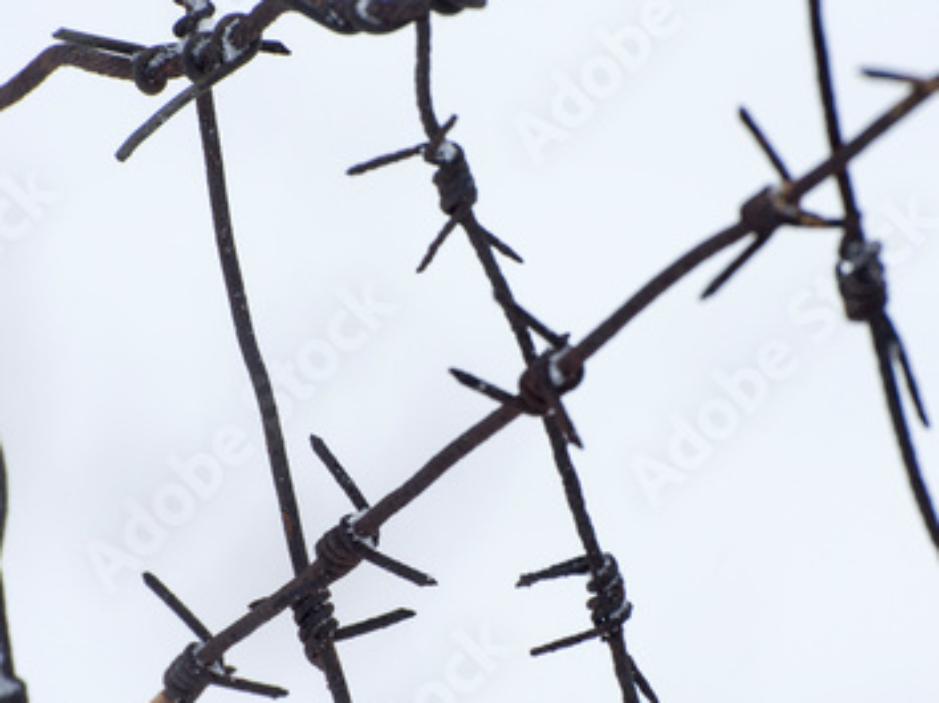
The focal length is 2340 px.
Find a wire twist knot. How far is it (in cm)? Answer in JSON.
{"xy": [863, 279], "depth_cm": 41.0}
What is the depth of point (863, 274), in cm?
41.0
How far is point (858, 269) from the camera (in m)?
0.410
